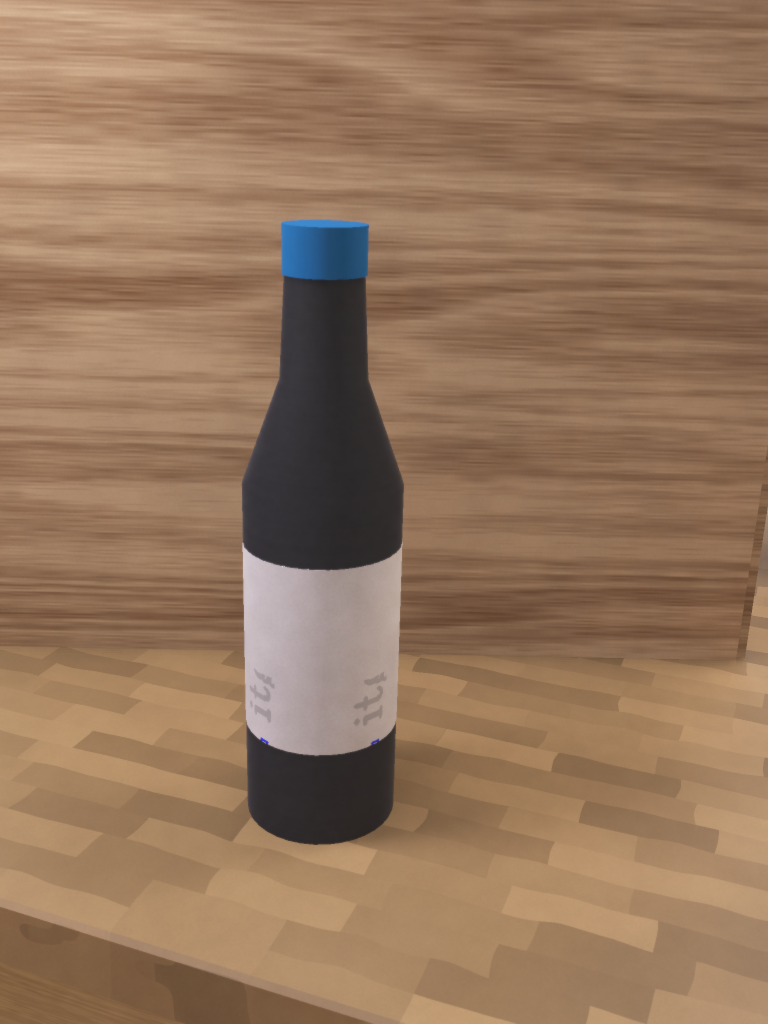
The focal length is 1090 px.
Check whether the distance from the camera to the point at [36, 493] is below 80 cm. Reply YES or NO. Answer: YES.
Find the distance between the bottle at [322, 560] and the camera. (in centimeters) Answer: Estimated at 38.2 cm.
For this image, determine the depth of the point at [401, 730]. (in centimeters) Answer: The camera is 50.3 cm from the point at [401, 730].
